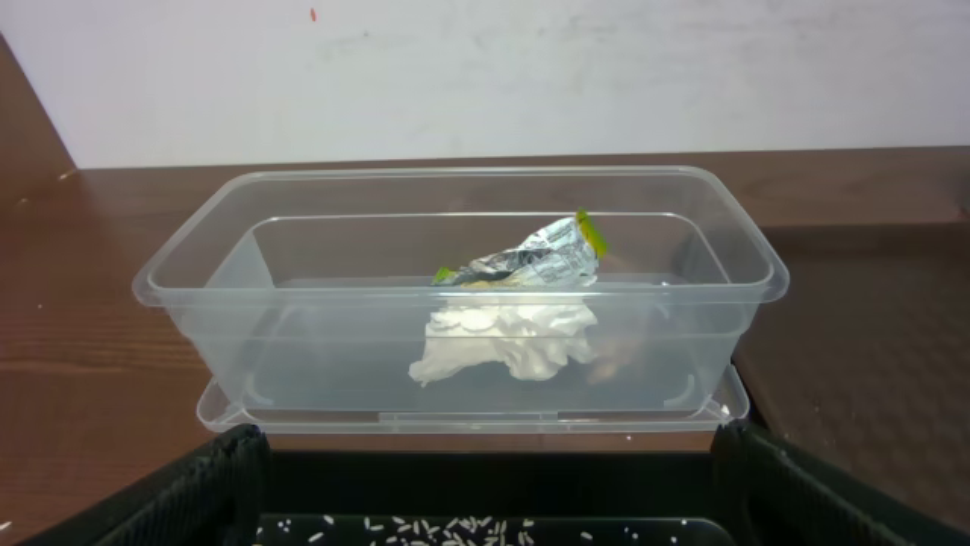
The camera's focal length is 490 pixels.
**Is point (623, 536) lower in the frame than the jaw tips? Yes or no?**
yes

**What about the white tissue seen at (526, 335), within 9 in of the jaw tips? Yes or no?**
yes

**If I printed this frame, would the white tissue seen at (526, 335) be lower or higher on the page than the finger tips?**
higher

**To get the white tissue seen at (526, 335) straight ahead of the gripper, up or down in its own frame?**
down

